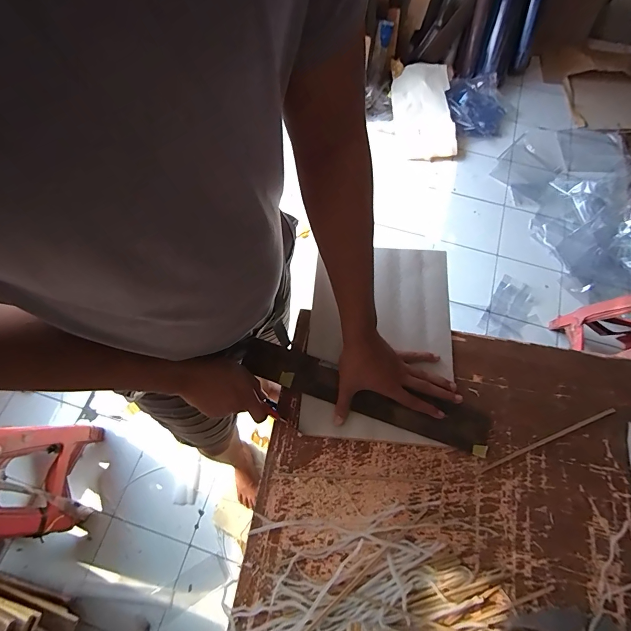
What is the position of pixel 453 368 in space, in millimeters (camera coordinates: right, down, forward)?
(218, 84, 547)

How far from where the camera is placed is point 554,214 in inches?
69.91

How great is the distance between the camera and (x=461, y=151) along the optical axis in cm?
189.2

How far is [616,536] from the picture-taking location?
462mm

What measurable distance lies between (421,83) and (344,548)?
224.3 centimetres

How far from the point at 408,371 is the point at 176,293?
36.0 centimetres

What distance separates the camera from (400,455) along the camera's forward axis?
1.663ft

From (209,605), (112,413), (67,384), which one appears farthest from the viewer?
(112,413)

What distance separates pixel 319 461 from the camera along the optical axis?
511mm

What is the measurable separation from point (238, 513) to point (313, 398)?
986 mm

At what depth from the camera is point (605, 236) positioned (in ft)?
5.59

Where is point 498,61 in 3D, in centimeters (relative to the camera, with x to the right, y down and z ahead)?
(103.8, -143.9, 195.6)

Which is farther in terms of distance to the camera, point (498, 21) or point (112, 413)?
point (498, 21)

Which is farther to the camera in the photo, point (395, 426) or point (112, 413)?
point (112, 413)

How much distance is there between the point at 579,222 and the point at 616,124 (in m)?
0.86

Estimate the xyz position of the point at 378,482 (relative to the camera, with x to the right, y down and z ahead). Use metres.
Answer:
(0.090, 0.239, 0.495)

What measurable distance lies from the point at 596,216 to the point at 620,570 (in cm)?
171.3

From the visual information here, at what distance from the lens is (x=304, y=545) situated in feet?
1.54

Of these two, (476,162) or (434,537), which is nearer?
(434,537)

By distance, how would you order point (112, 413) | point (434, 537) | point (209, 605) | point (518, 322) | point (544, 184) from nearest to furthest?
point (434, 537) < point (209, 605) < point (112, 413) < point (518, 322) < point (544, 184)

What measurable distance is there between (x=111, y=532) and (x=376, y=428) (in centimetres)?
126.3

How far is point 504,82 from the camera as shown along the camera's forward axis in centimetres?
204.3

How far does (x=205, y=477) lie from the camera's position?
1308 millimetres
